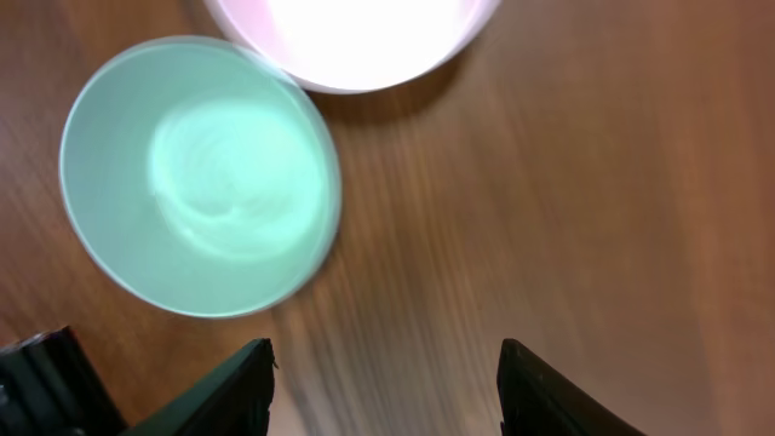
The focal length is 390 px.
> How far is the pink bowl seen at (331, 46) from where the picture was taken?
20.4cm.
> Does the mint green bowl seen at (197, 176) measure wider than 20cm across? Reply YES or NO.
NO.
